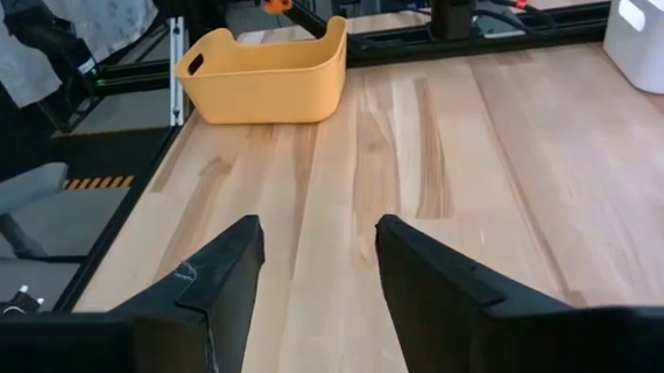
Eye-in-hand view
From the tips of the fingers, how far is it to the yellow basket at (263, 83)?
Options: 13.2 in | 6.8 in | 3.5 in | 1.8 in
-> 13.2 in
